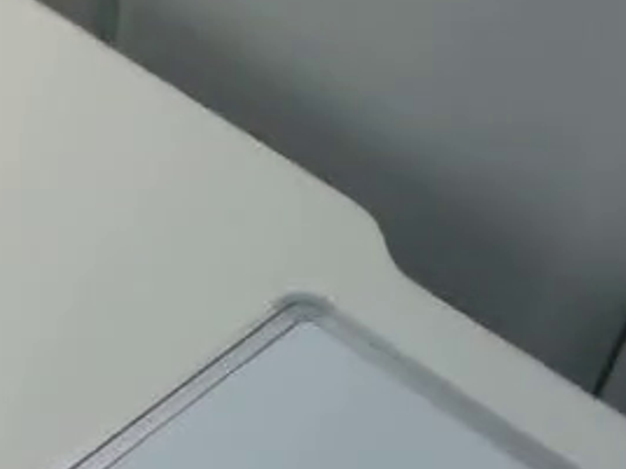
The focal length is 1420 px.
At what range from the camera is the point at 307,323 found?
735mm

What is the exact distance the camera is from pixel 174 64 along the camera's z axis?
0.932 metres

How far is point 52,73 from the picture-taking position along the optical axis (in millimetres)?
870

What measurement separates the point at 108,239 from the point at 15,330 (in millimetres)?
87

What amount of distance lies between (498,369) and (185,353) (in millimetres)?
160

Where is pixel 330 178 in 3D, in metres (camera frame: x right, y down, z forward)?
(0.010, -0.034, 0.881)

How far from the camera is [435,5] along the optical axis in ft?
2.534

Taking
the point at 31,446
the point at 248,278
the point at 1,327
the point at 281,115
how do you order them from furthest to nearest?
the point at 281,115 > the point at 248,278 > the point at 1,327 > the point at 31,446

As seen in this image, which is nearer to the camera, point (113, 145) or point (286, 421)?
point (286, 421)

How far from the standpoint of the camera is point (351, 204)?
2.692ft

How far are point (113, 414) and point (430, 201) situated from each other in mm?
254

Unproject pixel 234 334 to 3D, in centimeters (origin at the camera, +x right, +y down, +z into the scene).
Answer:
(-3.9, 5.1, 72.1)

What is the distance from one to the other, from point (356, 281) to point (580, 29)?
0.557 feet

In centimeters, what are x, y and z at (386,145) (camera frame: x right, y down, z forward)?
(4.2, -5.1, 84.0)

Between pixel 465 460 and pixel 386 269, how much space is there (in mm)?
138

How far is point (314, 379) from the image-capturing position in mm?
704

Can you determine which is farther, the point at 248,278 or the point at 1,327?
the point at 248,278

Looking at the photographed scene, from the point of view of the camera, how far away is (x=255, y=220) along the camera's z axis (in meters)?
0.796

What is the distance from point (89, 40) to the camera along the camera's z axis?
906 mm

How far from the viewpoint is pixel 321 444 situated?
2.206 feet

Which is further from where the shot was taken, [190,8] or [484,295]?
[190,8]

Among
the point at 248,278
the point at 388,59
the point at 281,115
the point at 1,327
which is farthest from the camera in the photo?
the point at 281,115

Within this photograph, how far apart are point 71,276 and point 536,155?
0.252 metres
